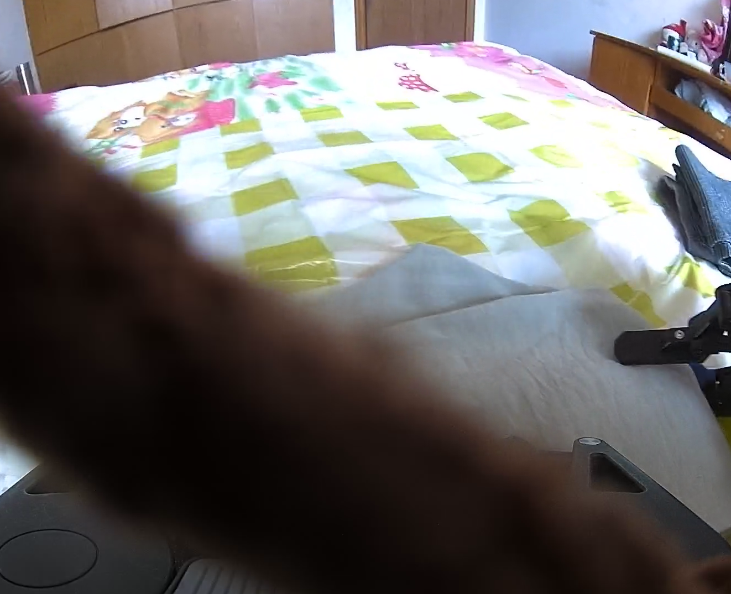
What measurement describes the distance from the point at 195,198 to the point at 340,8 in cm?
268.7

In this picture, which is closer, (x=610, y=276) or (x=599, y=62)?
(x=610, y=276)

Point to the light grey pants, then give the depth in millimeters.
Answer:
[528, 354], 196 millimeters

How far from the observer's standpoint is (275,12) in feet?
5.952

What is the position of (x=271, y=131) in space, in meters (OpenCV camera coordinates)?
(-0.118, -0.214, 0.493)

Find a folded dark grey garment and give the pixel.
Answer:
(722, 222)

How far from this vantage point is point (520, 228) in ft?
1.073

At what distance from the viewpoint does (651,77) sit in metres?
1.063

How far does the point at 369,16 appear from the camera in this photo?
2.387 meters

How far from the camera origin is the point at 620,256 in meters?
0.301

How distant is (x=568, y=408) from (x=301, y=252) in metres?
0.197

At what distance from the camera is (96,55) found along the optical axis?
161.4cm

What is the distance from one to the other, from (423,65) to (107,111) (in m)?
0.698

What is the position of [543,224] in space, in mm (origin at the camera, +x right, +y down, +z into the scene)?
(154, -63, 332)

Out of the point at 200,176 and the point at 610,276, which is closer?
the point at 610,276

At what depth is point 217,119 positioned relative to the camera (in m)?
0.560

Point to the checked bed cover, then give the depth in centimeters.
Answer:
(390, 155), 42.7 centimeters

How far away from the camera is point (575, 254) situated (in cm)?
30.3

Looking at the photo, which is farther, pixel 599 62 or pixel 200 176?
pixel 599 62

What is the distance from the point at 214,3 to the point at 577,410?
2.363 metres
